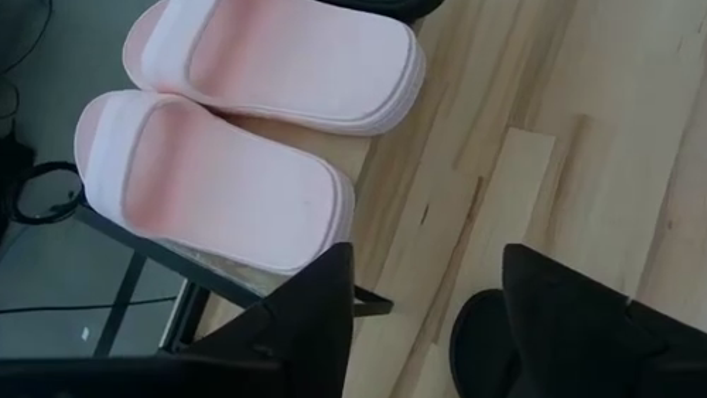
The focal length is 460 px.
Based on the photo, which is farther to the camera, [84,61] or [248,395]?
[84,61]

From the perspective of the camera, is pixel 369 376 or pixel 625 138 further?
pixel 369 376

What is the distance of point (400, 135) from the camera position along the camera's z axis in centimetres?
45.0

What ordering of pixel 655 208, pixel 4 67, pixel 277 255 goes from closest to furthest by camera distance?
pixel 277 255
pixel 655 208
pixel 4 67

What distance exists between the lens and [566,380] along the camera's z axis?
7.5 cm

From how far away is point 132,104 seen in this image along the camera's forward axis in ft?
1.020

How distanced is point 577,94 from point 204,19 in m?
0.306

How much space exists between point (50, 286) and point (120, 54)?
3.282ft

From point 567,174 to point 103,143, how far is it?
35.5 centimetres

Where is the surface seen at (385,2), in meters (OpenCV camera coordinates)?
(0.020, -0.122, 0.279)

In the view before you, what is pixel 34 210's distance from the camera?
1900 millimetres

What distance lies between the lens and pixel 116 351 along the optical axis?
1739 millimetres

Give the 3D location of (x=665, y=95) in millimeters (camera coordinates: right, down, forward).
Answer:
(257, -85, 354)

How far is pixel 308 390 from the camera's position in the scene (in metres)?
0.068

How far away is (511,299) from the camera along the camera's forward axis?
0.099 meters

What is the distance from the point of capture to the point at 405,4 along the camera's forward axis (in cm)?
27.4

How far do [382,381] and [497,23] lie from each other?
0.352 metres

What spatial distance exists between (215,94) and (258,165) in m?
0.060

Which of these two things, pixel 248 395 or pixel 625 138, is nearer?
pixel 248 395

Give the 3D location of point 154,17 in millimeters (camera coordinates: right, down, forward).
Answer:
(-148, -136, 349)

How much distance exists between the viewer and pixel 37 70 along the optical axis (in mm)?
2233

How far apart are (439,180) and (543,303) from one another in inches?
13.68

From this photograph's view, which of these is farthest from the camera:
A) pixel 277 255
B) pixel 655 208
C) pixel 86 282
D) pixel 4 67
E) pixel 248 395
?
pixel 4 67
